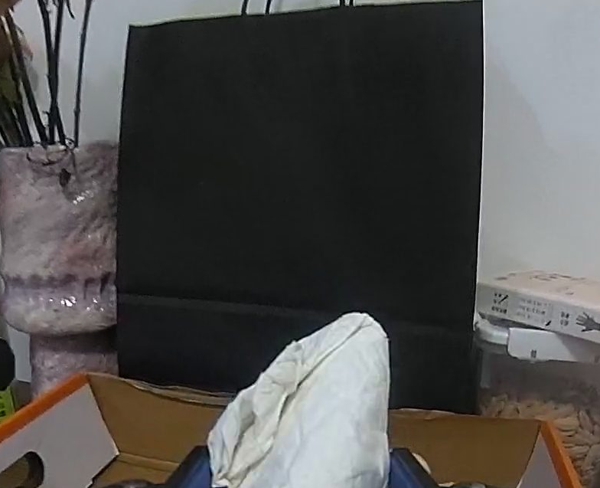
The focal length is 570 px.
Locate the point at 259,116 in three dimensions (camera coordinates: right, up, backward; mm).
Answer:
(-26, 83, -366)

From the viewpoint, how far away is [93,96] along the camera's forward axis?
1.701 feet

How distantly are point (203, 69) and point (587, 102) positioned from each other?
0.970 ft

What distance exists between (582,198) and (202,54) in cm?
30.9

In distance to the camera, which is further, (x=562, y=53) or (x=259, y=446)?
(x=562, y=53)

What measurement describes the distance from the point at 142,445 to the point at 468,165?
0.983 feet

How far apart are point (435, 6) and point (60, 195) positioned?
291mm

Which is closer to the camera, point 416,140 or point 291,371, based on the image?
point 291,371

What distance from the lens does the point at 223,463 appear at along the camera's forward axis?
12.2 centimetres

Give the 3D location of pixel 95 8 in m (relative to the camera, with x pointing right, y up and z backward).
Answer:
(-0.199, 0.239, -0.505)

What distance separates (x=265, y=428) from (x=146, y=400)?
0.916 ft

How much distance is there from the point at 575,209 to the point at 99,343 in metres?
0.399

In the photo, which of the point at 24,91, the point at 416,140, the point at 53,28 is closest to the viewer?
the point at 416,140

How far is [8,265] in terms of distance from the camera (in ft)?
1.355

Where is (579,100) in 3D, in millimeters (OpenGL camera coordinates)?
(222, 121, -409)

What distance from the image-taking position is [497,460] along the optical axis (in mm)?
334

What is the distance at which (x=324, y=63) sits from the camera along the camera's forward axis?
34.8 centimetres

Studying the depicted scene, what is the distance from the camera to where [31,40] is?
494 mm

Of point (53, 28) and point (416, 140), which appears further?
point (53, 28)

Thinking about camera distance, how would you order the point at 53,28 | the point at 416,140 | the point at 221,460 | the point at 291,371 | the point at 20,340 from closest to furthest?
the point at 221,460 < the point at 291,371 < the point at 416,140 < the point at 53,28 < the point at 20,340

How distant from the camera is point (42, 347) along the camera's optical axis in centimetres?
43.2

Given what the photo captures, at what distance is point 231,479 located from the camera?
119mm

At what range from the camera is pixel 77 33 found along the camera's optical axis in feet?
1.689
